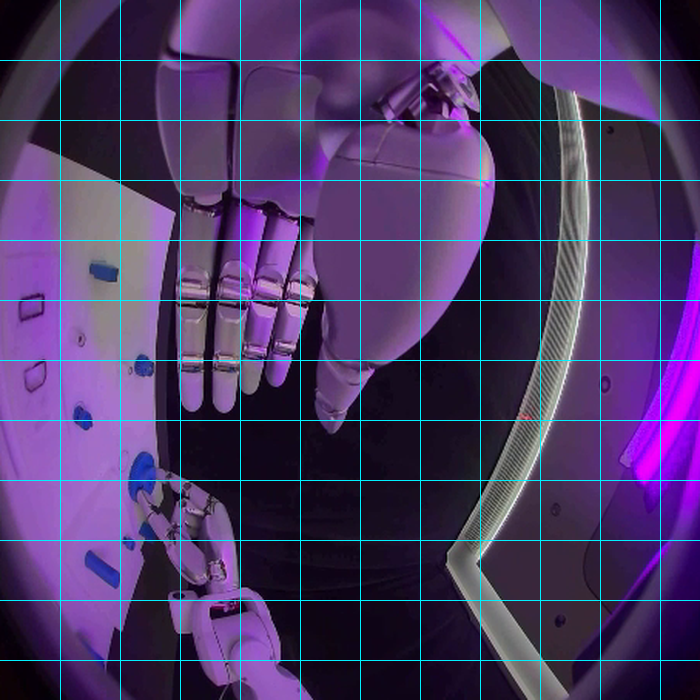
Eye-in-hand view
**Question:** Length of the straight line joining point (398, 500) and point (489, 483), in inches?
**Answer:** roughly 29.6 in

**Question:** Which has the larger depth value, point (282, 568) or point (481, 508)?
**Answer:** point (481, 508)

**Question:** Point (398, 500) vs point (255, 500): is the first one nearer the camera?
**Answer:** no

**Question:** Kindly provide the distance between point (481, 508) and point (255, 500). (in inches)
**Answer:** roughly 53.4 in

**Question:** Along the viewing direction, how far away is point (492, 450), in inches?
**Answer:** roughly 38.7 in

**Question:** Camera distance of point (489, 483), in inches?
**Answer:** roughly 42.7 in

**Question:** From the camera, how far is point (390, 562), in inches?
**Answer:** roughly 38.1 in

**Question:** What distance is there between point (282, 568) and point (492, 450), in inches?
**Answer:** roughly 46.2 in

